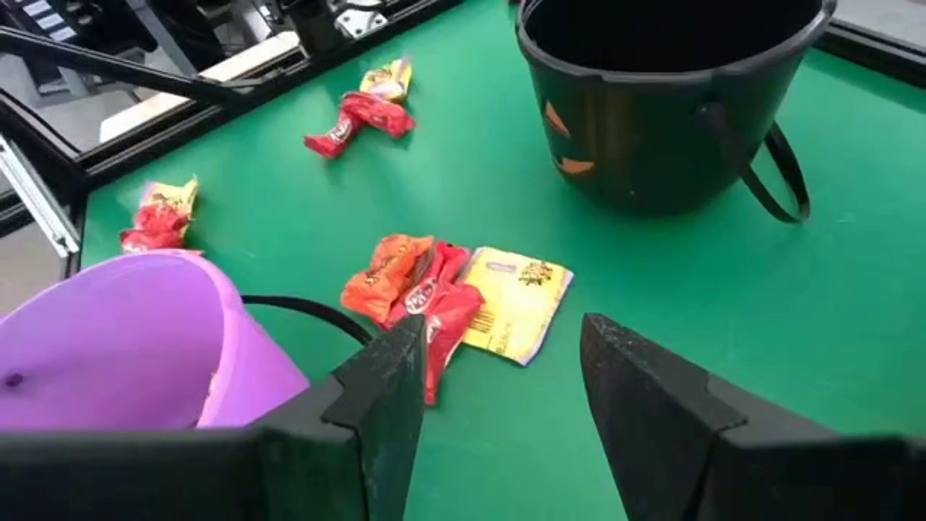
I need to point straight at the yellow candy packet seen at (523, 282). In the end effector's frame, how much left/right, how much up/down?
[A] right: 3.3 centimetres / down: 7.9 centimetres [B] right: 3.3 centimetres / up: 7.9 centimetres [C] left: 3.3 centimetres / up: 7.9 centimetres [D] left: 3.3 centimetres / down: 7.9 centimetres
A
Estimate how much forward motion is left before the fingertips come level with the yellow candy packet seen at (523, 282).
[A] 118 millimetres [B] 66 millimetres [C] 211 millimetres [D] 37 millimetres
C
